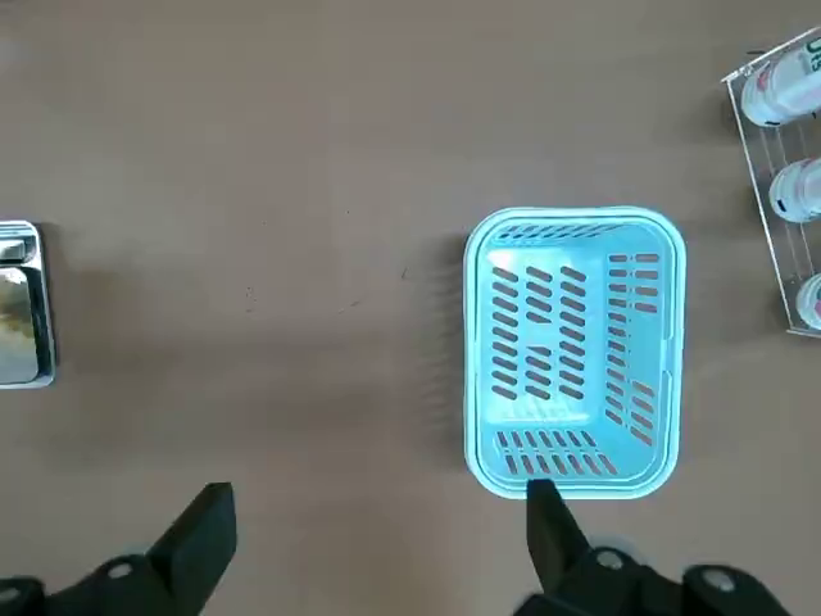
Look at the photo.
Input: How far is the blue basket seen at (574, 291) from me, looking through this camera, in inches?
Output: The blue basket seen at (574, 291) appears at a camera distance of 23.7 inches.
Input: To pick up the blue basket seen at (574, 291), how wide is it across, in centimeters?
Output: Edge to edge, the blue basket seen at (574, 291) spans 20.0 centimeters.
